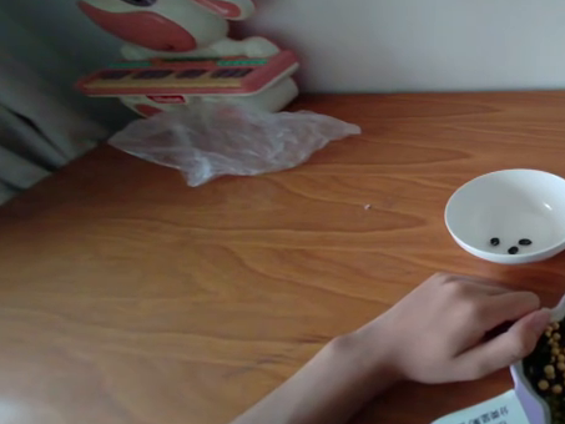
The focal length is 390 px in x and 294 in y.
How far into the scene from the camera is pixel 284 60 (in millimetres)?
573

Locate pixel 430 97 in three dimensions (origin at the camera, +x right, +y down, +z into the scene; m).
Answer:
(0.195, -0.232, 0.568)

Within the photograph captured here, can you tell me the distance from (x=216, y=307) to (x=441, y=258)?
19.7cm

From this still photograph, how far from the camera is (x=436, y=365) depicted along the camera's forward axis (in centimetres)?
23.9

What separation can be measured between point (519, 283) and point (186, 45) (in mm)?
582

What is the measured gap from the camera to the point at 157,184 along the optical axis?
645 mm

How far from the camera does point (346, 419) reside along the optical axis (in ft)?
0.897

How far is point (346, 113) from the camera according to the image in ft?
2.030

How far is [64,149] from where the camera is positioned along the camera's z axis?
76.5 cm

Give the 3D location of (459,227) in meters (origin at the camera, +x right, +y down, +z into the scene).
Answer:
(0.139, 0.022, 0.328)

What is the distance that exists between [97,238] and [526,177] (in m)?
0.490

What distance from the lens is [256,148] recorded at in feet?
1.872

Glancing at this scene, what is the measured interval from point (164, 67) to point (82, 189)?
0.239 meters

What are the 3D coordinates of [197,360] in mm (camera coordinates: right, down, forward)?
(-53, 149, 393)

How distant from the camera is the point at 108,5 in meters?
0.597

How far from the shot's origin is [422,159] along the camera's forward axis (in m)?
0.458
